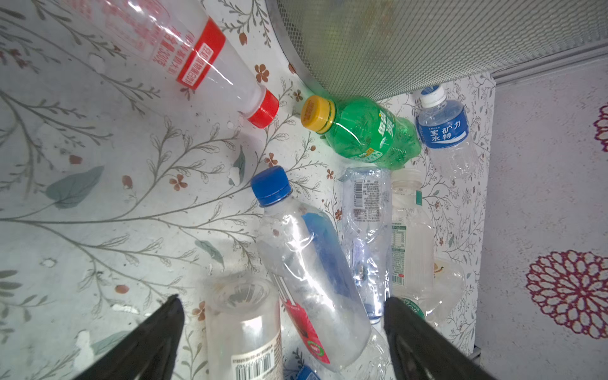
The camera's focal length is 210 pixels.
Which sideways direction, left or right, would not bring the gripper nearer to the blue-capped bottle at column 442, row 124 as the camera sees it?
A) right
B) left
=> B) left
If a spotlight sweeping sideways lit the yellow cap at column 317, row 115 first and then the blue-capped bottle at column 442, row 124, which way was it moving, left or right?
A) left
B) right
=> B) right
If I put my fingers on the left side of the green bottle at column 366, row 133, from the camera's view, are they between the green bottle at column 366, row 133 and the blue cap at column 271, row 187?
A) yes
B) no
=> A) yes
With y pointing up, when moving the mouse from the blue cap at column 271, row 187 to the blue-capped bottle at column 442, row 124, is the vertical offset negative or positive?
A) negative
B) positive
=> B) positive
